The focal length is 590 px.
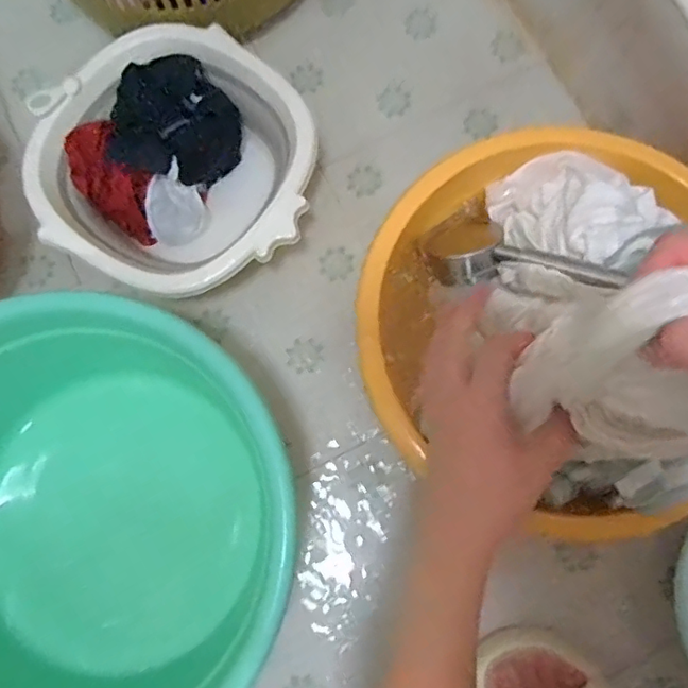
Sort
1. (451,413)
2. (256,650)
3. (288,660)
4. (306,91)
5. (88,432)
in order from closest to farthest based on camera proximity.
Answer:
(451,413)
(256,650)
(288,660)
(88,432)
(306,91)

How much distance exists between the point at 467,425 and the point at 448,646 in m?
0.119

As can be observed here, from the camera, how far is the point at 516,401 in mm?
349

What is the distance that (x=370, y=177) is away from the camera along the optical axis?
0.685m

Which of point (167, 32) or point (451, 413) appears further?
point (167, 32)

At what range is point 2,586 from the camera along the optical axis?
57.1cm

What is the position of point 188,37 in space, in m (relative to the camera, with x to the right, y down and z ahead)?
(-0.161, -0.316, 0.614)

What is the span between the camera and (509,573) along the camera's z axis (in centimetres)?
62.3

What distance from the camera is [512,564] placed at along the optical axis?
24.57 inches

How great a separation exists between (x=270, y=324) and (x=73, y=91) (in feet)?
1.029

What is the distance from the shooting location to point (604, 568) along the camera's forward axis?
0.609 metres

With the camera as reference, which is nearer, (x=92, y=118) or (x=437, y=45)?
(x=92, y=118)

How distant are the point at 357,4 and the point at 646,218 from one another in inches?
17.74

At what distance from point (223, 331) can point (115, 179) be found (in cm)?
19.4

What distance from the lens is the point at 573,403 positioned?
1.059 ft

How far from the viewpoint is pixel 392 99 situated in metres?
0.682

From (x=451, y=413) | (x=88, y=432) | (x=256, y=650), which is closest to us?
(x=451, y=413)

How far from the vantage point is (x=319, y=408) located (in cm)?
63.6

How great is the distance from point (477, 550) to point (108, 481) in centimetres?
45.5

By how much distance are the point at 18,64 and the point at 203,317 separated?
0.394 meters

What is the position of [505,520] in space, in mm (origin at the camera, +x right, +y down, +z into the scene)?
(93, 101, 341)

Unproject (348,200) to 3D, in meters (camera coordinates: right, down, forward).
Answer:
(0.005, -0.165, 0.681)

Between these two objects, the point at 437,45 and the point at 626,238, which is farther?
the point at 437,45
